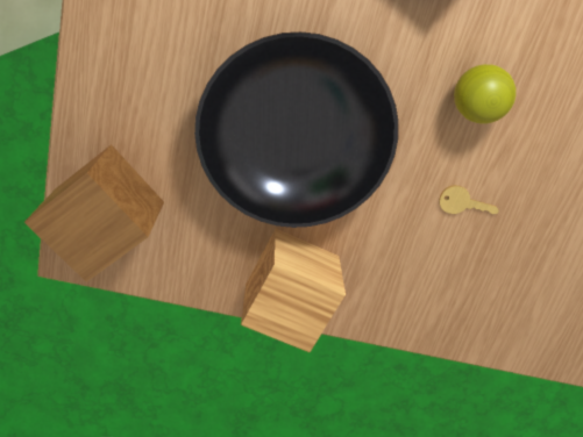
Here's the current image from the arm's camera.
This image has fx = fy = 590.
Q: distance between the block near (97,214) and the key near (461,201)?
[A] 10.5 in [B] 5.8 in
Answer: [A]
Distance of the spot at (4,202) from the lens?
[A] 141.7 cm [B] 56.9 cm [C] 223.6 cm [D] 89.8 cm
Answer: [A]
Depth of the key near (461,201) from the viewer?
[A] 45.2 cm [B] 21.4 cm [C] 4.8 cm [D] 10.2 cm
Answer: [A]
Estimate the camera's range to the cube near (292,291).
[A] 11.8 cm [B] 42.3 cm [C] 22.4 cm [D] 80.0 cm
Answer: [B]
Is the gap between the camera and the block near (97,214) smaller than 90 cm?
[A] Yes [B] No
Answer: [A]
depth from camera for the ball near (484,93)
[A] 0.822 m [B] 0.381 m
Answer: [B]
